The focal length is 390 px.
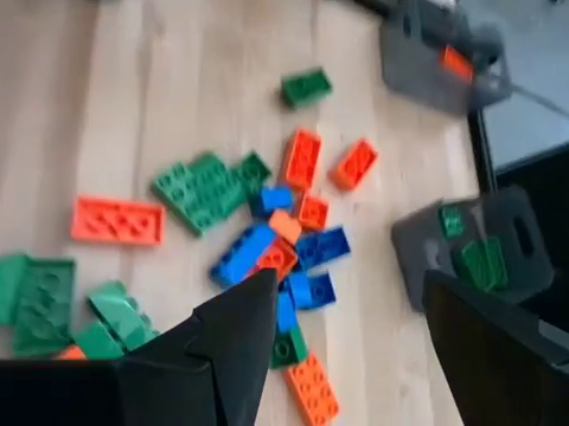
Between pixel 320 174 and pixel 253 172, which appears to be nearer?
pixel 253 172

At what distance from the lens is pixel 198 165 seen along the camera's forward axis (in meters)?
0.362

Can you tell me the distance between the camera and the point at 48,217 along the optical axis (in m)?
0.311

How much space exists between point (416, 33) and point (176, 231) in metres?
0.387

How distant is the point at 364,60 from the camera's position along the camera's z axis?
0.532 m

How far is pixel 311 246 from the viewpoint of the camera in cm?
38.8

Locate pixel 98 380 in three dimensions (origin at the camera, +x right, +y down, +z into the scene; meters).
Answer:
(-0.016, 0.015, 0.035)

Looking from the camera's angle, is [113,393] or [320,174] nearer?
[113,393]

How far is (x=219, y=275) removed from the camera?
33.6 cm

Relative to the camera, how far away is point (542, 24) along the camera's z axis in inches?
116.01

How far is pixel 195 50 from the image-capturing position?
16.12 inches

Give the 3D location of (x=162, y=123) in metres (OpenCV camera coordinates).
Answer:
(-0.114, -0.085, 0.373)

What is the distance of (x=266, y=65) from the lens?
449 mm

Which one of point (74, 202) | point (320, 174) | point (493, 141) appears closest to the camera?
point (74, 202)

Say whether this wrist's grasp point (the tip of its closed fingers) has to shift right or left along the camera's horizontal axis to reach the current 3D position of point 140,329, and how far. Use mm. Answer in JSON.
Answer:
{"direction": "left", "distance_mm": 125}

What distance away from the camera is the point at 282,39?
47.1 cm

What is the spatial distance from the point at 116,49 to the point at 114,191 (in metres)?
0.140

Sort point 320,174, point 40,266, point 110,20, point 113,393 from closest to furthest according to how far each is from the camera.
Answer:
point 113,393 < point 40,266 < point 110,20 < point 320,174

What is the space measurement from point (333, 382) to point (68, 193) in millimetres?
299

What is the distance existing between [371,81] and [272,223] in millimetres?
291

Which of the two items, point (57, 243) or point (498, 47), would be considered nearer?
point (57, 243)

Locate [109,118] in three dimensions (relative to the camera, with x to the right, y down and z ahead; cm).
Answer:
(-15.3, -8.3, 35.1)

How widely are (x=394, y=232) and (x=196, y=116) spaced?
0.268 metres

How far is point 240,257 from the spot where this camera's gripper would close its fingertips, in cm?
24.1

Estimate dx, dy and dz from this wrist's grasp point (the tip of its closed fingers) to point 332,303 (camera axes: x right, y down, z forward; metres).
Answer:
(0.029, 0.073, 0.276)

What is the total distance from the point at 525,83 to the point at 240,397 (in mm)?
3180

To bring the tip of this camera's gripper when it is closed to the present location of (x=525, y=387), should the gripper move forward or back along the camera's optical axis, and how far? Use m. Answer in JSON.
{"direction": "back", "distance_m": 0.048}
